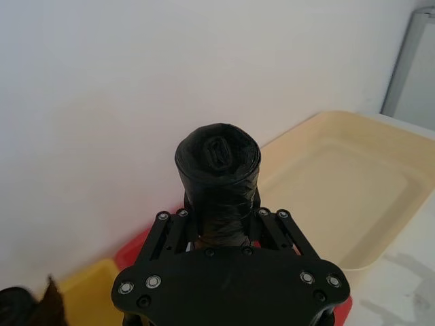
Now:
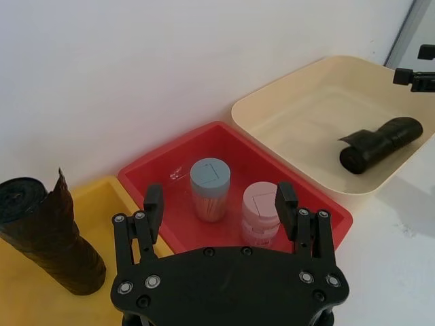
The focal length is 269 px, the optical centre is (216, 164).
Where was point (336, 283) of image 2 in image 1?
on the gripper
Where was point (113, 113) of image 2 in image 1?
[109, 199]
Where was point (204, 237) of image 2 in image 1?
hidden
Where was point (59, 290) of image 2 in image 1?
out of view
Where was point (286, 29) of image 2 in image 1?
[274, 98]
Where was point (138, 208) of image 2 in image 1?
hidden
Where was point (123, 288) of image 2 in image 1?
on the gripper
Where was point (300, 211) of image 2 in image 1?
on the gripper
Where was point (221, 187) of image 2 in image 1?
hidden
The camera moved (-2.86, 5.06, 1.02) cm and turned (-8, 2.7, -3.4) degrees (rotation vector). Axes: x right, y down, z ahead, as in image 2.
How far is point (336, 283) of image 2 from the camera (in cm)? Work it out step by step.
In image 1: it moves with the camera, so can't triangulate
Depth ≈ 10.5 cm
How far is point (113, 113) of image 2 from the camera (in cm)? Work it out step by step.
In image 1: (109, 199)
Lens distortion: small
With the camera's turn undone = (109, 199) rotated by (8, -2.7, 3.4) degrees = (94, 155)
Disparity in y = 155 - 113 = 42 px
Pixels from centre = 155 - 164 = -9 px
Depth = (focal length * move down - pixels from centre * move ahead) / disparity = (269 * 5.06 - (-9) * 1.02) / 42 = (1361.14 - (-9.18)) / 42 = 1370.32 / 42 = 32.6 cm
